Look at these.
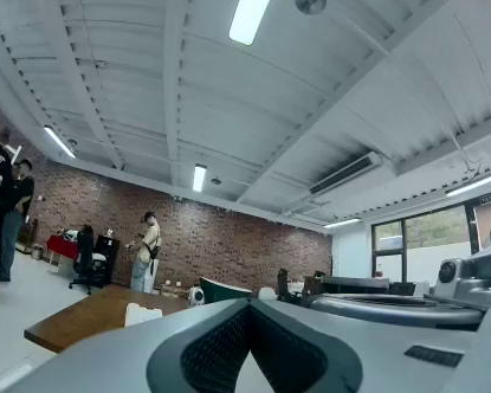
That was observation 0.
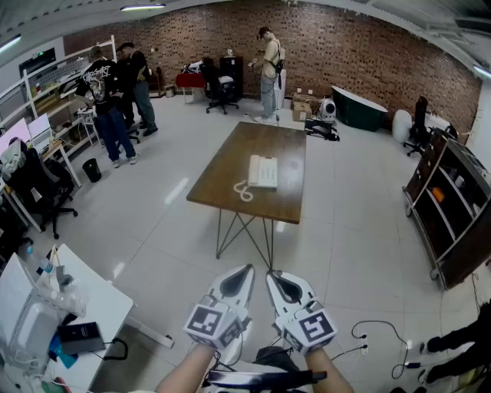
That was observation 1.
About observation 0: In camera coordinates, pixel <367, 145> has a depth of 6.9 ft.
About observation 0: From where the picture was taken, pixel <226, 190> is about 14.4 ft away.
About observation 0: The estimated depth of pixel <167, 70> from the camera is 4.8 ft.
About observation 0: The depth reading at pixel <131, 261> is 11.3 ft.
